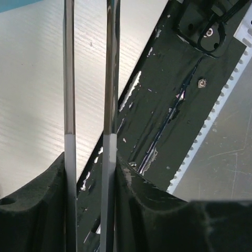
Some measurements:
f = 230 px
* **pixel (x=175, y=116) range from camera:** 0.276 metres
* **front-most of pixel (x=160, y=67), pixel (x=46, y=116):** Pixel (x=46, y=116)
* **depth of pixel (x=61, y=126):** 0.227 metres
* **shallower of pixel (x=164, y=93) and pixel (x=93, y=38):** Pixel (x=93, y=38)
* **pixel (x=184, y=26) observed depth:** 0.241 metres
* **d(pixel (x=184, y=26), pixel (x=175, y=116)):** 0.096 metres
